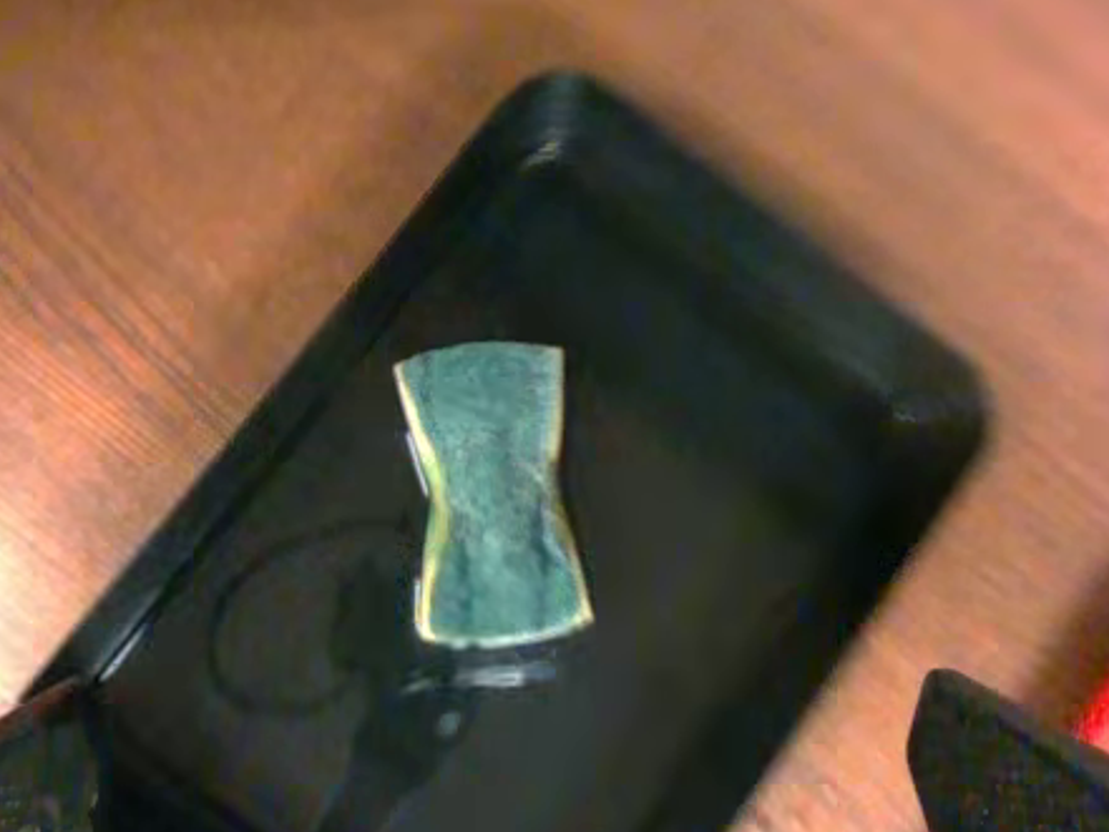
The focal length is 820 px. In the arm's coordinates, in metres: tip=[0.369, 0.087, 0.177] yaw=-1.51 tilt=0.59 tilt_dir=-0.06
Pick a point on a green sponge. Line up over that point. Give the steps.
Green sponge: at (501, 591)
Spot straight below the gripper: (471, 611)
Gap right in the image ≈ 0.008 m
Gap up in the image ≈ 0.006 m
Image right, in the arm's axes = (cos(yaw), sin(yaw)) = (cos(-1.51), sin(-1.51)) = (0.061, -0.998)
Image up, in the arm's axes = (-sin(yaw), cos(yaw)) = (0.998, 0.061)
Move = gap right × image right + gap up × image up = 0.008 × (0.061, -0.998) + 0.006 × (0.998, 0.061) = (0.006, -0.008) m
Target = tip + move = (0.369, 0.087) + (0.006, -0.008) = (0.375, 0.079) m
Distance to move = √(0.006² + (-0.008)²) = 0.010 m
Lined up before the move (within 0.02 m)? 0.010 < 0.02, so yes
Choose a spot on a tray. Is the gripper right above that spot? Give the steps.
Tray: at (775, 416)
Spot straight below the gripper: (471, 611)
Gap right in the image ≈ 0.107 m
Gap up in the image ≈ 0.067 m
Image right, in the arm's axes = (cos(yaw), sin(yaw)) = (cos(-1.51), sin(-1.51)) = (0.061, -0.998)
Image up, in the arm's axes = (-sin(yaw), cos(yaw)) = (0.998, 0.061)
Move = gap right × image right + gap up × image up = 0.107 × (0.061, -0.998) + 0.067 × (0.998, 0.061) = (0.073, -0.103) m
Target = tip + move = (0.369, 0.087) + (0.073, -0.103) = (0.442, -0.016) m
Distance to move = √(0.073² + (-0.103)²) = 0.126 m
Lined up (within 0.02 m)? 0.126 ≥ 0.02, so no
